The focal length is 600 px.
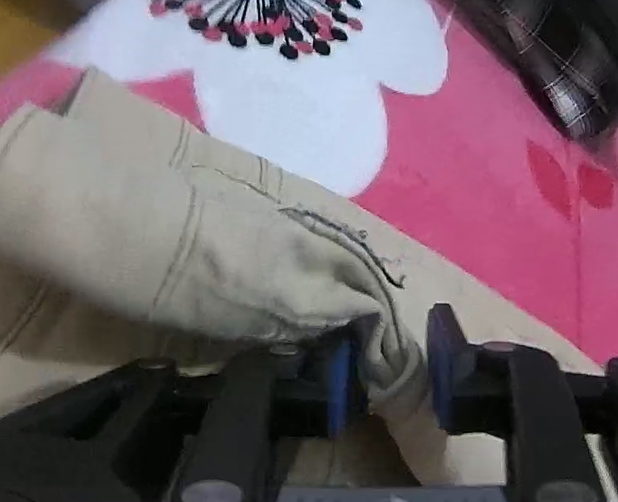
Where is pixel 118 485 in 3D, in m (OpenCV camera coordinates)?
(-0.023, 0.028, 0.066)

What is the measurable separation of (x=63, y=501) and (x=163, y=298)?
6.5cm

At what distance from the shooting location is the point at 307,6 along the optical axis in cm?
30.4

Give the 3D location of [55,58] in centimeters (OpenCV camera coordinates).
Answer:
(-10.6, -7.5, 22.2)

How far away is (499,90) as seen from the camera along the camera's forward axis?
364 mm

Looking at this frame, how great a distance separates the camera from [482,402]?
98 millimetres

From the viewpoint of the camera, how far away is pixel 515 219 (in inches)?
12.29

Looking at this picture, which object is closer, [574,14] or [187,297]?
[187,297]

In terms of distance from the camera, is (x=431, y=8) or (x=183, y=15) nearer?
(x=183, y=15)

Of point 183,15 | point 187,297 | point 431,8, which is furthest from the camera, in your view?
point 431,8

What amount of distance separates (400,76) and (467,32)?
0.329ft

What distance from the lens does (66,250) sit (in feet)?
0.383

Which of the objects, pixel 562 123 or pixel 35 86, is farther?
pixel 562 123

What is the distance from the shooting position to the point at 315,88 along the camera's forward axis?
276 millimetres

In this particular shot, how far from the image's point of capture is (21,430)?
2.97 inches

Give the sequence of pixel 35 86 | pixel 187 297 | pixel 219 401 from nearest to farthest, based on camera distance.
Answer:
pixel 219 401, pixel 187 297, pixel 35 86

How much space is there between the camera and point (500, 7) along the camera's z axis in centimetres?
36.4

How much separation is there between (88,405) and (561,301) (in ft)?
0.904

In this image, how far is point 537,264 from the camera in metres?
0.306

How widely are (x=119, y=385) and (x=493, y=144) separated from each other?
287mm

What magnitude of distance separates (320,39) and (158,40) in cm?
8.8

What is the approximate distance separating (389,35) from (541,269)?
0.157 meters

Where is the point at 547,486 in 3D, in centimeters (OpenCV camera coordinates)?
(2.7, 2.8, 6.3)
